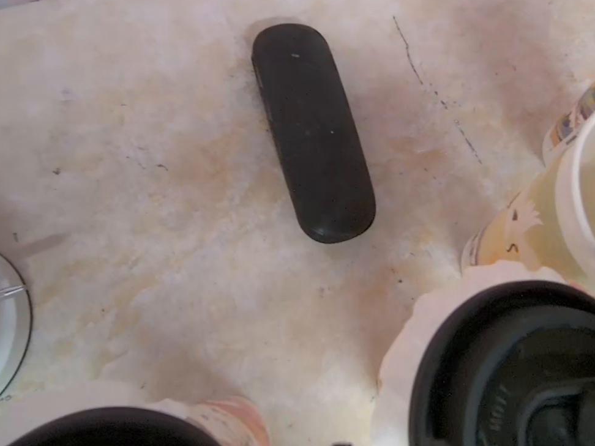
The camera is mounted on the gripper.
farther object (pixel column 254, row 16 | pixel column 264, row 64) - pixel column 254, row 16
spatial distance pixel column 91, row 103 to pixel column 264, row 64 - 13 cm
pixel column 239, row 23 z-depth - 36 cm
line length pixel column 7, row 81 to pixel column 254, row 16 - 18 cm
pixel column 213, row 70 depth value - 35 cm
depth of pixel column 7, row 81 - 35 cm
